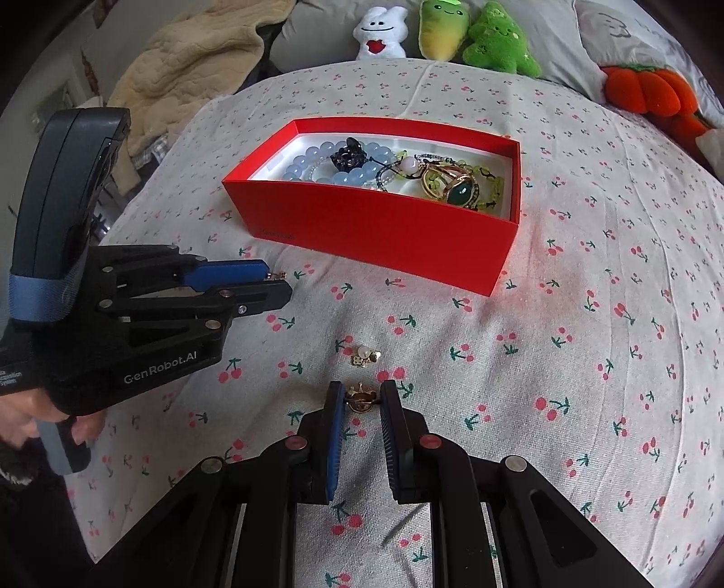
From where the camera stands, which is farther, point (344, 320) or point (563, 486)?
point (344, 320)

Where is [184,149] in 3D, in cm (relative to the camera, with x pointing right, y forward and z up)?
(-40.0, 44.6, 37.8)

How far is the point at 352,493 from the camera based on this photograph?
0.102 meters

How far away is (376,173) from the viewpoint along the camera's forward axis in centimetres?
15.1

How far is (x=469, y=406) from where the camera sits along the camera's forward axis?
4.57 inches

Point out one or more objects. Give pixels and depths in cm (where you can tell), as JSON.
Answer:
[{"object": "pearl-and-gold earring", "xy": [364, 355], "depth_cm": 13.7}, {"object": "green stone", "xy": [459, 190], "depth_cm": 12.8}, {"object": "small gold earring", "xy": [360, 398], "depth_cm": 12.2}, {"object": "orange plush", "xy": [642, 91]}, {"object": "beige blanket", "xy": [190, 59]}]

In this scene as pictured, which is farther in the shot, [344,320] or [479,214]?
[344,320]

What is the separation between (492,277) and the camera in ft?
0.432

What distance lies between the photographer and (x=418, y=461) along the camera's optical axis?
0.072m

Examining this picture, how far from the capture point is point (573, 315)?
0.407 ft

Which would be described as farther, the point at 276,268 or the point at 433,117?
the point at 433,117

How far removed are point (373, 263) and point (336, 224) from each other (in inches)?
1.29

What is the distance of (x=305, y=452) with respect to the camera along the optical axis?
72 mm

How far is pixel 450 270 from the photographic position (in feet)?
0.465

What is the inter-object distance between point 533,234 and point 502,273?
0.155 feet

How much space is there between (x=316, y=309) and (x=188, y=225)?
0.178 metres

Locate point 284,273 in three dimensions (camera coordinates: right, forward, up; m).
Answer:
(-0.050, 0.172, 0.028)

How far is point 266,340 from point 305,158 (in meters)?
0.127
